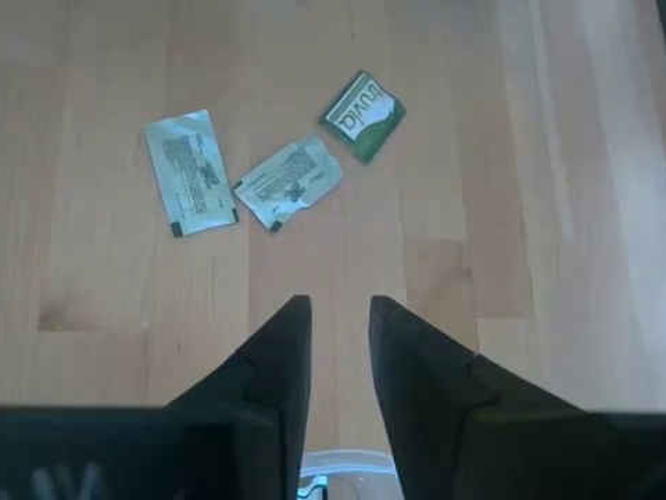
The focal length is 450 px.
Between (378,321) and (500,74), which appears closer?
(378,321)

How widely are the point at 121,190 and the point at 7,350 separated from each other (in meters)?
0.09

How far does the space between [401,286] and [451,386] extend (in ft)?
0.66

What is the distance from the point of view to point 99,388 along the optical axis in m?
0.19

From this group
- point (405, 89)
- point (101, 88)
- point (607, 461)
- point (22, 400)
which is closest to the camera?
point (607, 461)

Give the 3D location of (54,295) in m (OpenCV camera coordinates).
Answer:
(-0.125, 0.020, 0.191)

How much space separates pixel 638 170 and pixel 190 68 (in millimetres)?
348

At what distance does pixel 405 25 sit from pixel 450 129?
7.9cm

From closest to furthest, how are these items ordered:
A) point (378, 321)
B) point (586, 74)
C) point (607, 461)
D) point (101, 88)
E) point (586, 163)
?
point (607, 461) → point (378, 321) → point (101, 88) → point (586, 163) → point (586, 74)

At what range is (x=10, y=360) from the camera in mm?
179

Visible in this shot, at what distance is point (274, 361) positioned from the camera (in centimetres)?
6.9

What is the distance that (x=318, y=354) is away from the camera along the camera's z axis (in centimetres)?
23.5

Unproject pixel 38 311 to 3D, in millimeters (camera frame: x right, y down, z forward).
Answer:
(-130, 27, 187)

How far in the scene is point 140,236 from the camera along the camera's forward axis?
211 mm

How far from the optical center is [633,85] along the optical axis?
0.40 m

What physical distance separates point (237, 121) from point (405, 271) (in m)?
0.13

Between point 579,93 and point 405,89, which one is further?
point 579,93

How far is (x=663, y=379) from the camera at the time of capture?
334mm

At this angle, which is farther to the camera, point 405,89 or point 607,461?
point 405,89

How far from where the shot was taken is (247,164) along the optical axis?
242 millimetres

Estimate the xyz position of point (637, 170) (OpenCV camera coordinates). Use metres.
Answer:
(0.239, -0.063, 0.373)

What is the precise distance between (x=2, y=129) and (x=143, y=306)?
10.6cm

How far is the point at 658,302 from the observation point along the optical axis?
349 mm
